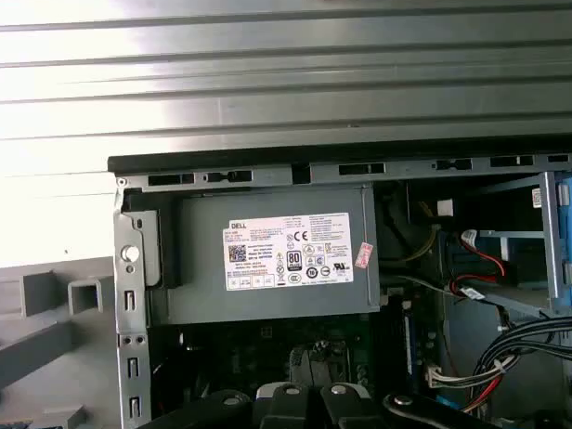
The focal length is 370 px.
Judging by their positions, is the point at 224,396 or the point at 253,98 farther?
the point at 253,98

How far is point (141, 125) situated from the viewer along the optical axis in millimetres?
385

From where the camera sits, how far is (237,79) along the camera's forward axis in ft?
1.277

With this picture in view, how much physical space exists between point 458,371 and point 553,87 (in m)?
0.318

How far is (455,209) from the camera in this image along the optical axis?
0.231 metres

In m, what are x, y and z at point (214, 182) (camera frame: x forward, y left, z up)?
(0.215, 0.041, 0.019)

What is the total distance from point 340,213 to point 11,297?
1.149 feet

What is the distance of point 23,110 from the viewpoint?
0.385m

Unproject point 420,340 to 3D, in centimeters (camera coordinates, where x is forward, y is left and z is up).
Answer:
(35.4, -13.1, -12.3)

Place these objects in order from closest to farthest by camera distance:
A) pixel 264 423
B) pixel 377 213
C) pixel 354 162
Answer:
pixel 264 423, pixel 354 162, pixel 377 213

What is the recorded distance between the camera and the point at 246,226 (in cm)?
22.4

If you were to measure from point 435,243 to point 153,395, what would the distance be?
0.965 feet

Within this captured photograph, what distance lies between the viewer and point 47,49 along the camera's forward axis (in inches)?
15.29

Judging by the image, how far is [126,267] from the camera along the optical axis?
20.8cm

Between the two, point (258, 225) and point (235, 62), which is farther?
point (235, 62)

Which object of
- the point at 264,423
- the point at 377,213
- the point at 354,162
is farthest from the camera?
the point at 377,213

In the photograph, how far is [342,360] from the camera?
35.7 cm

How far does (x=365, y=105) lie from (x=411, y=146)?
7.39 inches

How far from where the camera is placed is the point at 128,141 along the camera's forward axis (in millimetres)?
384

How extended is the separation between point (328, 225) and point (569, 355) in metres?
0.222

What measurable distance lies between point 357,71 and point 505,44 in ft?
0.538

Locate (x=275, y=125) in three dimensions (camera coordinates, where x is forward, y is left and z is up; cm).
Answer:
(38.7, 1.1, 9.3)

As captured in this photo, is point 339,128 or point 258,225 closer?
point 258,225
